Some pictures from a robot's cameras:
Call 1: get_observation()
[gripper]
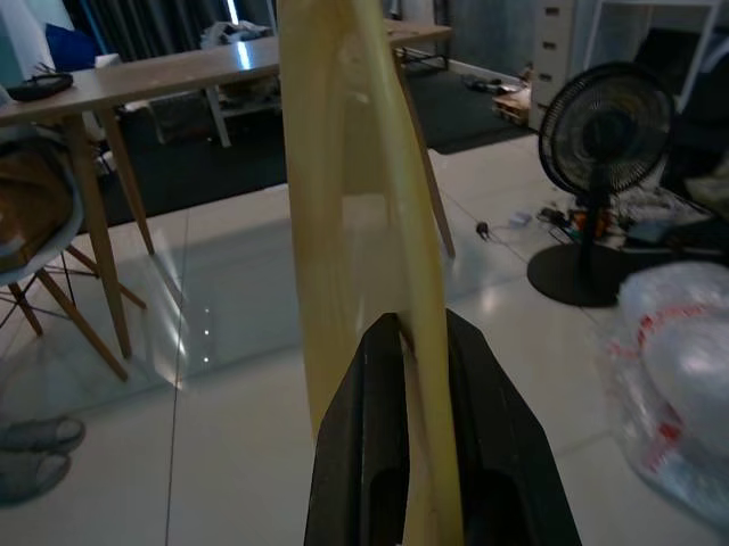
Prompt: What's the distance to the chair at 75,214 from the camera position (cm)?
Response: 113.2

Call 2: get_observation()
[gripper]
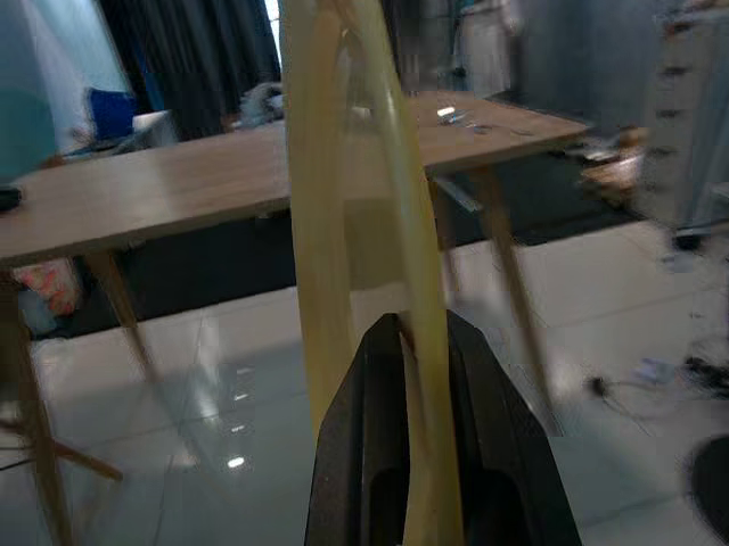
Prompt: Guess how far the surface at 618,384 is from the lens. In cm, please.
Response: 104.4

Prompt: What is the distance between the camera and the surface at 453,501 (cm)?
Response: 7.0

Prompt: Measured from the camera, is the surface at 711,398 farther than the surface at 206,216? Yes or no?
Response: Yes

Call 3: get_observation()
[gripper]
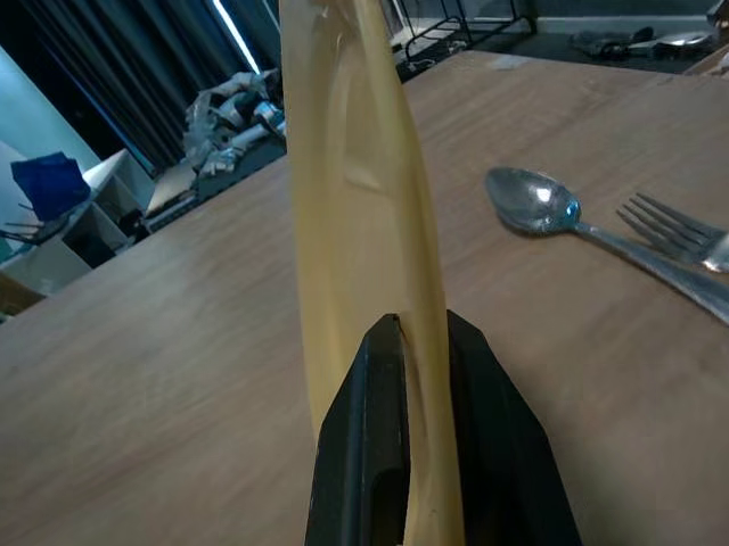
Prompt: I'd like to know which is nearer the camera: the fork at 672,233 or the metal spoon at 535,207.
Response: fork

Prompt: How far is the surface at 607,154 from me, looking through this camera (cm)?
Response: 23.5

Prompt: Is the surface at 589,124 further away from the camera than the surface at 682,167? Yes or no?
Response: Yes

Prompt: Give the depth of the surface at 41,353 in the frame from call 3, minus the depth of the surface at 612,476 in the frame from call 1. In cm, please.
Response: -40.5

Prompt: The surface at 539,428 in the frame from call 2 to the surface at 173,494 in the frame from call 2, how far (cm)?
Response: 112.5

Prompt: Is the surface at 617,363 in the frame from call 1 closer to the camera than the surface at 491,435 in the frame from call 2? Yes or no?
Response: No

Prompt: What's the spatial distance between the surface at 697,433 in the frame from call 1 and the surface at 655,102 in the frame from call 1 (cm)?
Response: 66.7

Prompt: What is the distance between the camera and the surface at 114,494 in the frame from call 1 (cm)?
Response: 91.6

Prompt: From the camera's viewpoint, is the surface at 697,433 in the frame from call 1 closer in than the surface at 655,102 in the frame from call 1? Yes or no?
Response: Yes

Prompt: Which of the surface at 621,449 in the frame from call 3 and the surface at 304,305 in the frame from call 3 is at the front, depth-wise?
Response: surface at 621,449 in the frame from call 3

